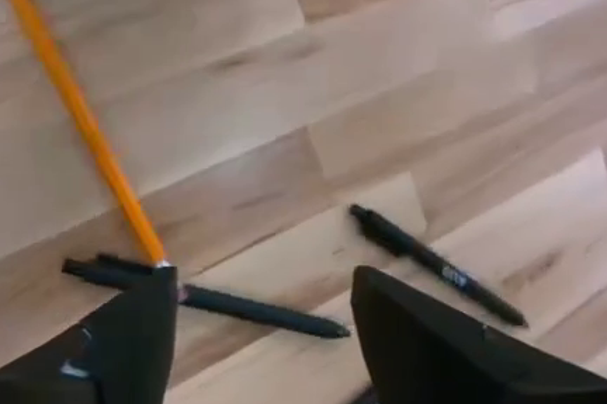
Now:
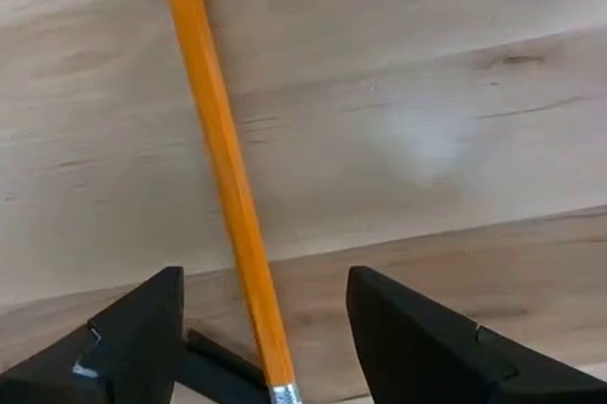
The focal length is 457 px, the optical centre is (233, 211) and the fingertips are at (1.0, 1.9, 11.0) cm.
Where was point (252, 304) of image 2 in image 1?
[135, 226]
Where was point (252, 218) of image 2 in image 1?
[120, 172]
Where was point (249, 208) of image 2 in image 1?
[116, 166]
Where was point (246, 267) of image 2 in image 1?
[125, 204]
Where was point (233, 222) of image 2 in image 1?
[110, 176]
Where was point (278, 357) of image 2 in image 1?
[157, 249]
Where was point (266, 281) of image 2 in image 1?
[138, 207]
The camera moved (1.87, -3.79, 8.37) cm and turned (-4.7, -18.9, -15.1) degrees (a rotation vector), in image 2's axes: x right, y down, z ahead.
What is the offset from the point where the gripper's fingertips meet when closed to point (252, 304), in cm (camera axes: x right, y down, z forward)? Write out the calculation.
In image 1: (135, 226)
Lens distortion: small
Corrected for the turn = (135, 226) rotated by (4.7, 18.9, 15.1) degrees = (290, 183)
Shift in y = 183 − 304 = -121 px
Pixels from centre = 183 − 211 = -28 px
Depth = (focal length × move down − pixels from centre × move ahead) / shift = (457 × (-3.79) − (-28) × 8.37) / (-121) = (-1732.03 − (-234.36)) / (-121) = -1497.67 / (-121) = 12.4 cm
Right of the camera = (x − centre x) × depth / focal length = (252 − 233) × 12.4 / 457 = 0.5 cm
Down from the camera = (y − centre y) × depth / focal length = (304 − 211) × 12.4 / 457 = 2.5 cm
Offset = (right, down, depth) − fingertips = (0.5, 2.5, 12.4) − (1.0, 1.9, 11.0) = (-0.5, 0.6, 1.4) cm
Between the fingers? maybe
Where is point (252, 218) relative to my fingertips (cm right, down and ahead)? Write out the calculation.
In image 1: (120, 172)
Lens distortion: small
Corrected for the turn = (120, 172) rotated by (4.7, 18.9, 15.1) degrees = (290, 127)
Shift in y = 127 − 218 = -91 px
Pixels from centre = 127 − 211 = -84 px
Depth = (focal length × move down − pixels from centre × move ahead) / shift = (457 × (-3.79) − (-84) × 8.37) / (-91) = (-1732.03 − (-703.08)) / (-91) = -1028.95 / (-91) = 11.3 cm
Right of the camera = (x − centre x) × depth / focal length = (252 − 233) × 11.3 / 457 = 0.5 cm
Down from the camera = (y − centre y) × depth / focal length = (218 − 211) × 11.3 / 457 = 0.2 cm
Offset = (right, down, depth) − fingertips = (0.5, 0.2, 11.3) − (1.0, 1.9, 11.0) = (-0.5, -1.7, 0.3) cm
Between the fingers? maybe
